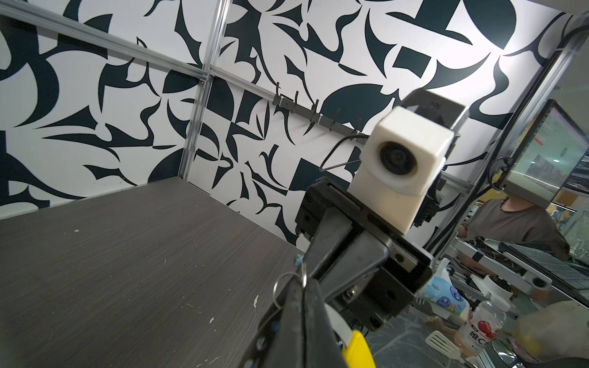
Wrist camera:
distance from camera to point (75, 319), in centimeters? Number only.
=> 36
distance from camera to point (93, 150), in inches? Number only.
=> 23
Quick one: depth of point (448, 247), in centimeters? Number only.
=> 67
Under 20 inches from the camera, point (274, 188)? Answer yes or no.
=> No
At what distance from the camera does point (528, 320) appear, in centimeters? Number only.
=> 102
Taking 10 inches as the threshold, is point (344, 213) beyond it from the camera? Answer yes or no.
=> No
